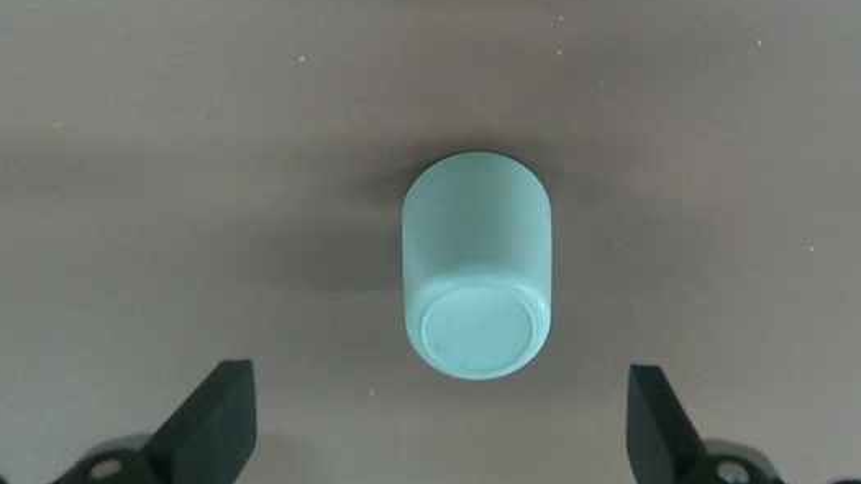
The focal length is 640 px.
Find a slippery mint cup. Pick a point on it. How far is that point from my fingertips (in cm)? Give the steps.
Where the fingertips would meet: at (447, 379), depth: about 16.4 cm
Slippery mint cup: at (476, 263), depth: about 23.8 cm
Forward = object depth - fingertip depth = 23.8 - 16.4 = 7.4 cm
Right of the fingertips: about 0.6 cm
Down from the fingertips: about -1.7 cm
Total distance = sqrt(forward^2 + right^2 + down^2) = sqrt(7.4^2 + 0.6^2 + (-1.7)^2) = 7.6 cm
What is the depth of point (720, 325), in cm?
34.7
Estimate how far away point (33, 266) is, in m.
0.33
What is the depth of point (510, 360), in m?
0.25
